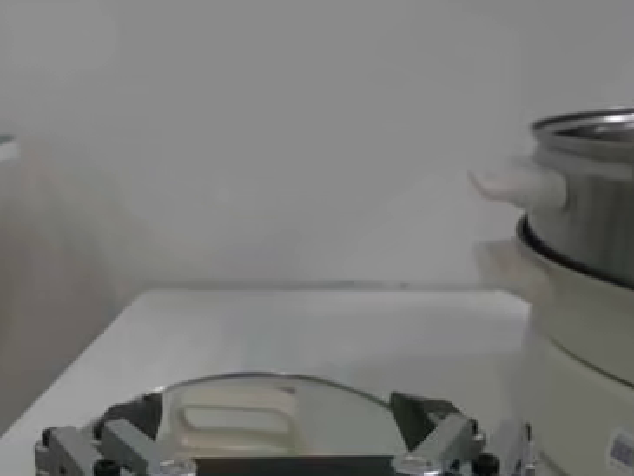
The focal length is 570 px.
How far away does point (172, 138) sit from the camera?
2.354 ft

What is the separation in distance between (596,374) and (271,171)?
46.1cm

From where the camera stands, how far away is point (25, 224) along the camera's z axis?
761mm

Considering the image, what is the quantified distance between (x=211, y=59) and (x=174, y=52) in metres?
0.046

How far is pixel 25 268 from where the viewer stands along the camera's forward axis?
2.552 ft

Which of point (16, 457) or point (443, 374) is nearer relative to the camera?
point (16, 457)

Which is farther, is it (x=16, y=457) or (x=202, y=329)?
(x=202, y=329)

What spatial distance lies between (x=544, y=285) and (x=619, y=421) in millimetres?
85

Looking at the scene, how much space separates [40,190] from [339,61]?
0.429 m

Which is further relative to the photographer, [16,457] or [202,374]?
[202,374]

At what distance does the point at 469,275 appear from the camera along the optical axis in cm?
73.0

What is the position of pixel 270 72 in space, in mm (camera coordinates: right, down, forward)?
(-58, -195, 690)

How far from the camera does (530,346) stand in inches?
16.15

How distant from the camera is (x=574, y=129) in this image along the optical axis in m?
0.465

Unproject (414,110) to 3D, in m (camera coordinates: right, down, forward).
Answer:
(0.108, -0.145, 0.688)

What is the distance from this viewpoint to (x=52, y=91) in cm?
71.3

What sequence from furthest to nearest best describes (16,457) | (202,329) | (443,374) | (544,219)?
1. (202,329)
2. (443,374)
3. (16,457)
4. (544,219)

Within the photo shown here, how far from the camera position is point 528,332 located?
1.364 ft

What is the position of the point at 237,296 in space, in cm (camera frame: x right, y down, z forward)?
(-10.3, 7.4, 72.0)

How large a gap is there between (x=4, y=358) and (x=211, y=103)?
0.507 meters

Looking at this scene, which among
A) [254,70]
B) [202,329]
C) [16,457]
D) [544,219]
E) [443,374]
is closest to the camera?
[544,219]

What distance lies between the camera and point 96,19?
2.257 ft

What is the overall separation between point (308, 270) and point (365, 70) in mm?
250
